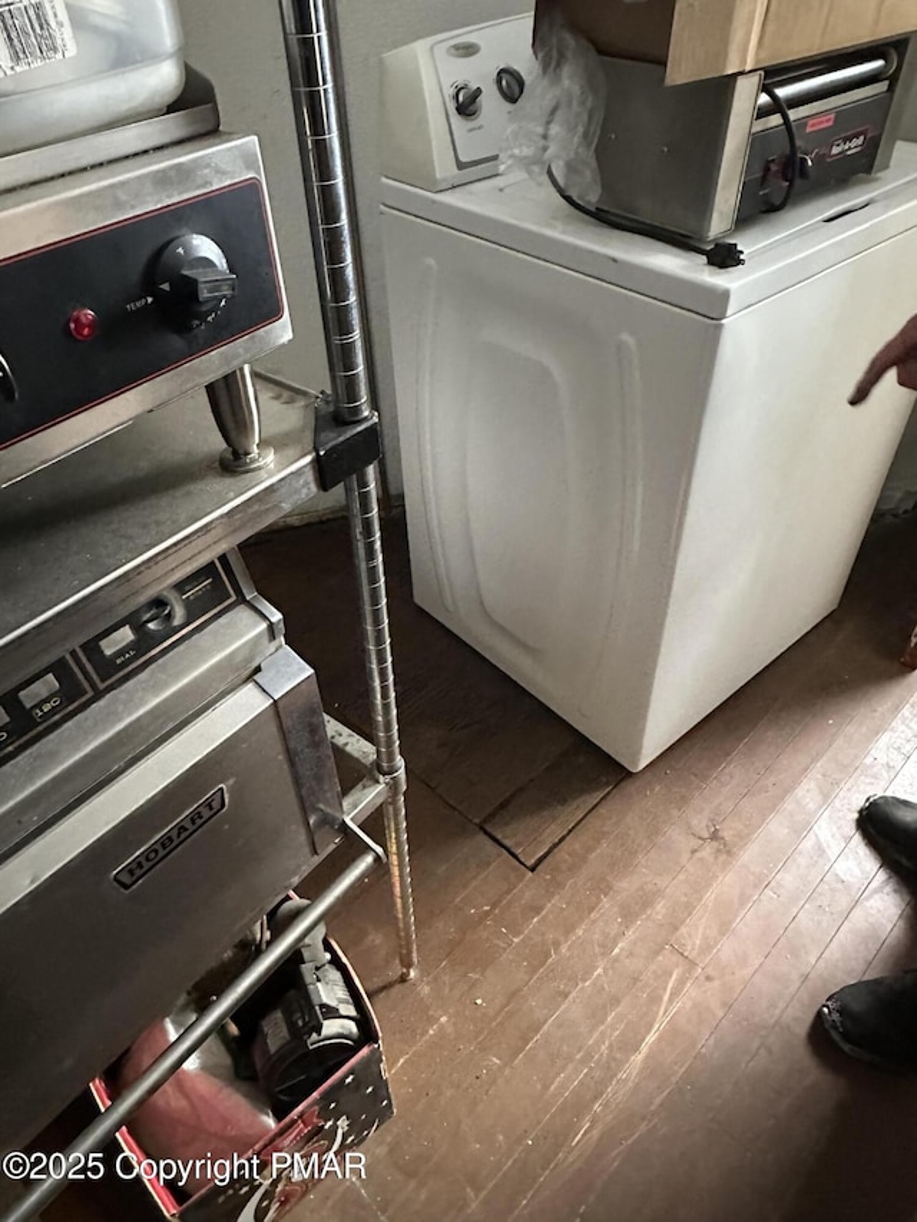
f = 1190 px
Please work out how wide the black control knob @ (192,281) is.
Answer:
Around 6.3 cm.
